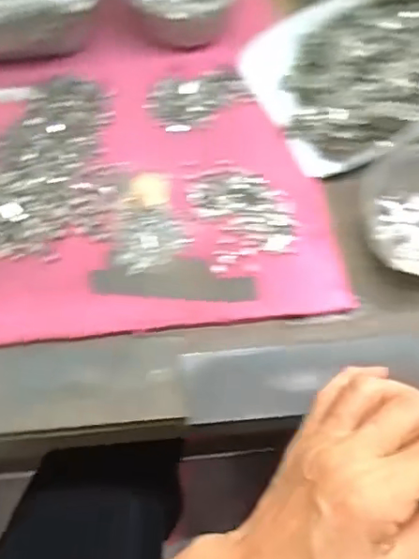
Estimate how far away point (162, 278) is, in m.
0.410
